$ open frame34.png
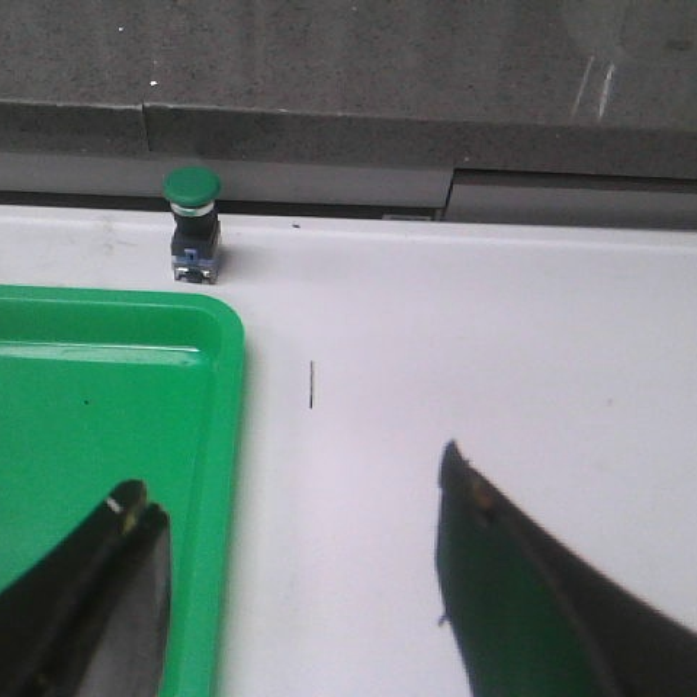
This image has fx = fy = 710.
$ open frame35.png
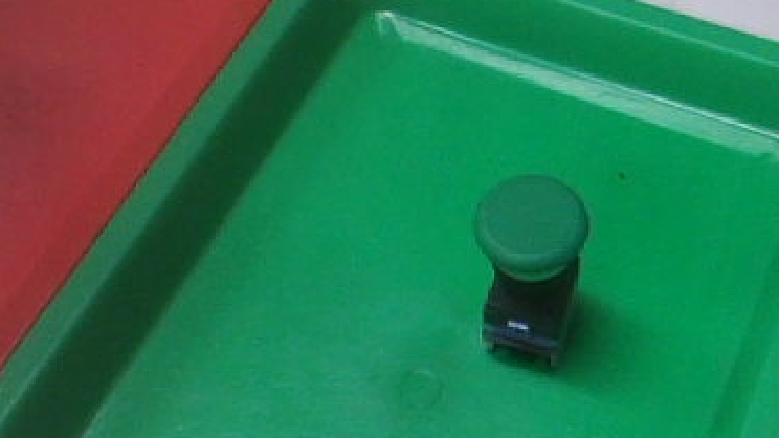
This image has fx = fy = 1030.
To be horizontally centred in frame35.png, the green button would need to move left.
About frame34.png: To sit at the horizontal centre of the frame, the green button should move right.
